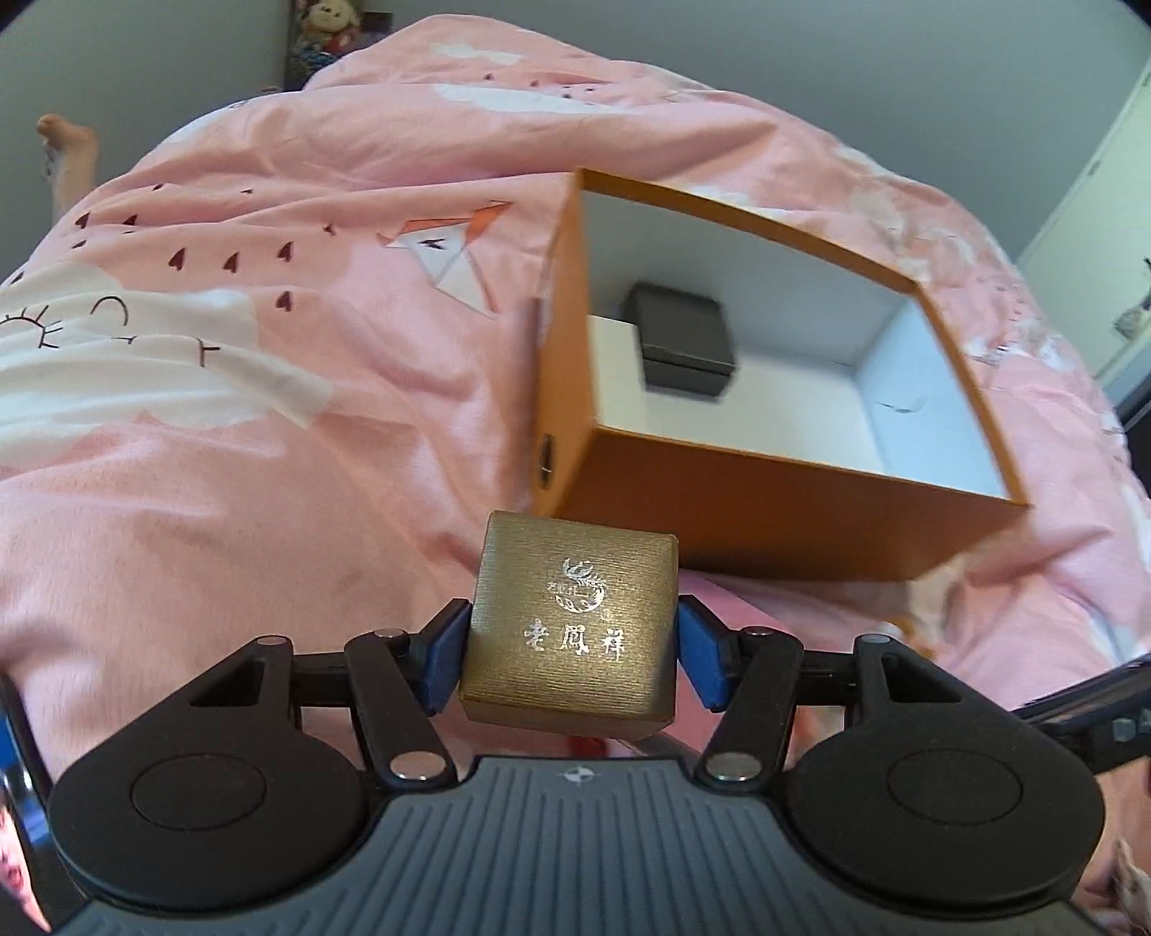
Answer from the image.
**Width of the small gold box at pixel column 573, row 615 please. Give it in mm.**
Side to side, the width of the small gold box at pixel column 573, row 615 is about 52 millimeters.

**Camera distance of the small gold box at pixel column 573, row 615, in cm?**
In this image, the depth of the small gold box at pixel column 573, row 615 is roughly 13.3 centimeters.

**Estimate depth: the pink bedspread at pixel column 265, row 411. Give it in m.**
The distance between the lens and the pink bedspread at pixel column 265, row 411 is 0.208 meters.

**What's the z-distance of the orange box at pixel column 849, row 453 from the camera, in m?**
Measured from the camera, the orange box at pixel column 849, row 453 is 0.394 meters away.

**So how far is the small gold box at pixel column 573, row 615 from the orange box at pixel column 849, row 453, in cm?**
The actual distance between the small gold box at pixel column 573, row 615 and the orange box at pixel column 849, row 453 is close to 34.6 centimeters.

